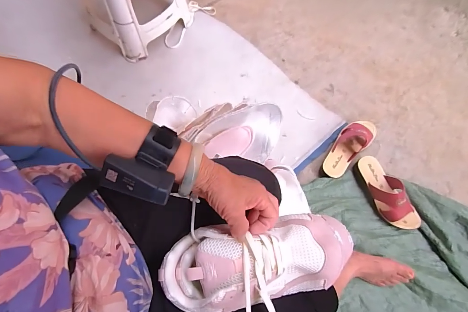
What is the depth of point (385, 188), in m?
0.70
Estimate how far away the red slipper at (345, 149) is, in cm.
77.9
